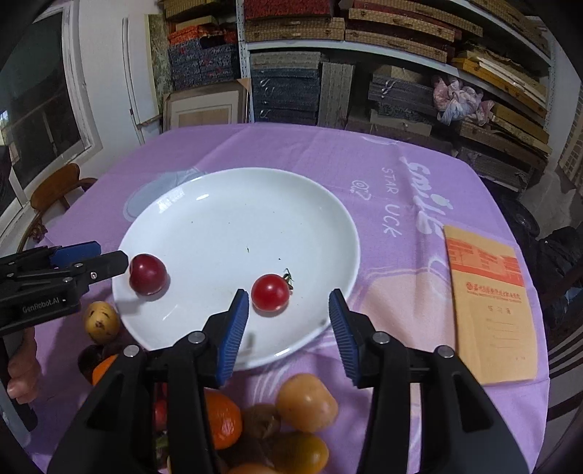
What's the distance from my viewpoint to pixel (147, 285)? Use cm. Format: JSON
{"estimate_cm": 16.9}

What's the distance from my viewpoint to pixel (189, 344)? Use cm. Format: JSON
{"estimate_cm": 7.0}

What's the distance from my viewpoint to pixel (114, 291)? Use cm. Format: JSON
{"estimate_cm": 16.1}

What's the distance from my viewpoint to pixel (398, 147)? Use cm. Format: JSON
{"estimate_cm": 44.8}

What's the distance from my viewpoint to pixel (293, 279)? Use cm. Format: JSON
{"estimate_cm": 20.9}

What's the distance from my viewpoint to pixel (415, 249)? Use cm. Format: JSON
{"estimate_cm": 23.7}

